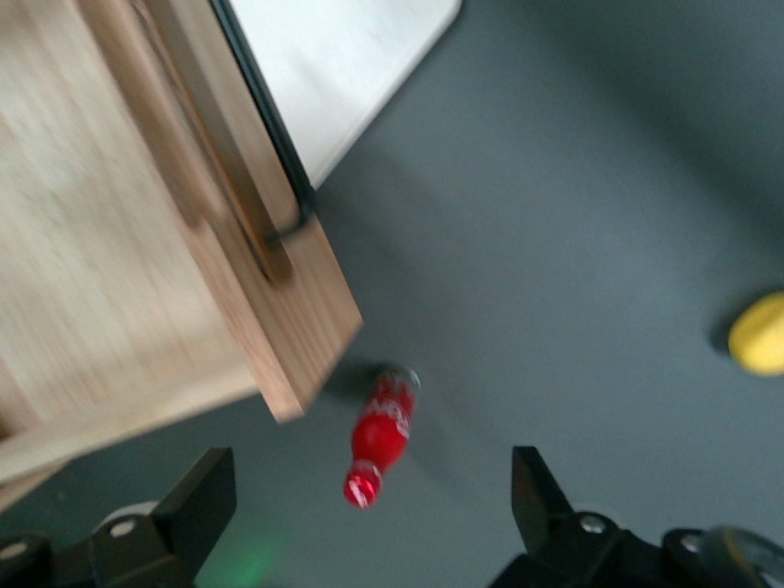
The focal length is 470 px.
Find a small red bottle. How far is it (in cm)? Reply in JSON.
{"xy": [381, 434], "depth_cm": 42.4}
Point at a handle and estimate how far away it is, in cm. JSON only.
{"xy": [271, 119], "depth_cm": 22.9}
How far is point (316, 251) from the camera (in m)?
0.302
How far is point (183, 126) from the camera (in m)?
0.204
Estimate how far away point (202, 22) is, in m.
0.230
